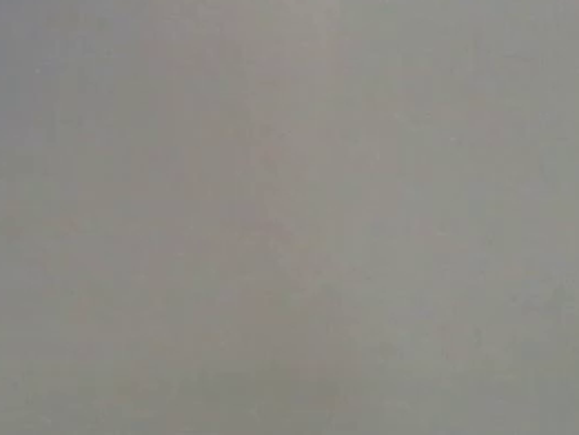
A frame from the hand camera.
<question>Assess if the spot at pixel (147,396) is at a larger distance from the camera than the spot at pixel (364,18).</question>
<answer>Nope</answer>
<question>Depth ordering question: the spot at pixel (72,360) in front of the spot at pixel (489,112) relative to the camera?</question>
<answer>Yep</answer>
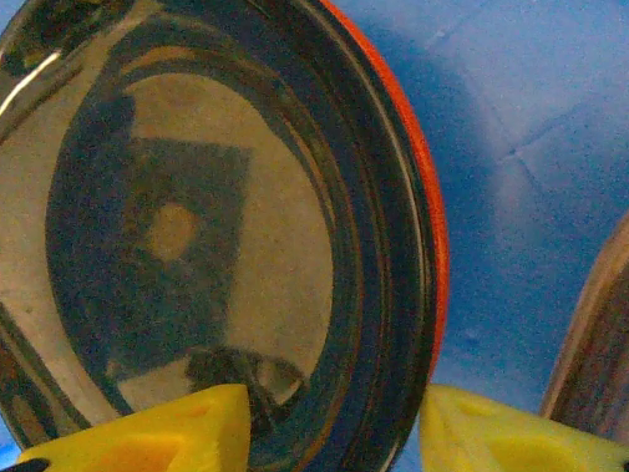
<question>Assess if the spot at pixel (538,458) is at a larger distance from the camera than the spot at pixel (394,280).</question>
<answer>Nope</answer>
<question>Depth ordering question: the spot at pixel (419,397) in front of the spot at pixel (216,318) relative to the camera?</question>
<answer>Yep</answer>
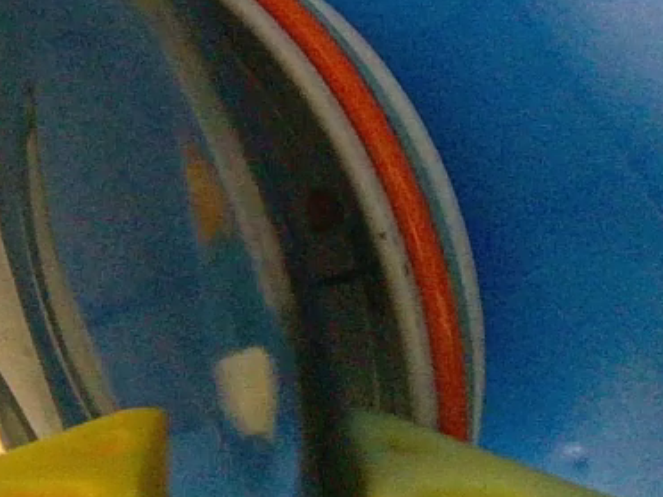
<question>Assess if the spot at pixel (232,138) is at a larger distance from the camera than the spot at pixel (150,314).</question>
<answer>Nope</answer>
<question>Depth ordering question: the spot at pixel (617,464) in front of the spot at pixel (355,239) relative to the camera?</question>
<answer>Nope</answer>
